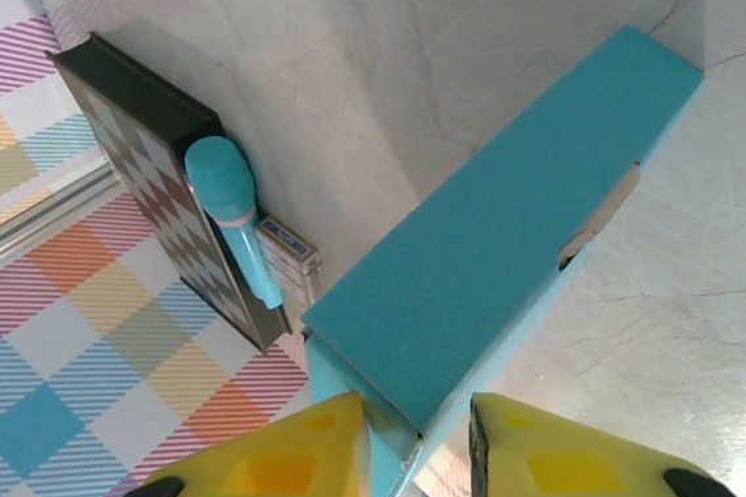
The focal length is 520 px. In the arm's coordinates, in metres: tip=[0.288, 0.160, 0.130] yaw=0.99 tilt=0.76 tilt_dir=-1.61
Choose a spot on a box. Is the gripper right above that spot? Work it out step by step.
Box: pixel (293, 258)
Spot straight below the gripper: (421, 419)
Offset right in the image ≈ -0.225 m
Offset up in the image ≈ -0.234 m (as if seen from straight overhead; perspective puts the point's pixel above the landing spot)
Image right, in the arm's axes = (cos(yaw), sin(yaw)) = (cos(0.99), sin(0.99)) = (0.549, 0.836)
Image up, in the arm's axes = (-sin(yaw), cos(yaw)) = (-0.836, 0.549)
Move = offset right * image right + offset up * image up = -0.225 * (0.549, 0.836) + (-0.234) * (-0.836, 0.549) = (0.072, -0.317) m
Target = tip + move = (0.288, 0.160) + (0.072, -0.317) = (0.360, -0.157) m
Length of the move = sqrt(0.072^2 + (-0.317)^2) = 0.325 m
Lined up (within 0.02 m)? 0.325 >= 0.02, so no
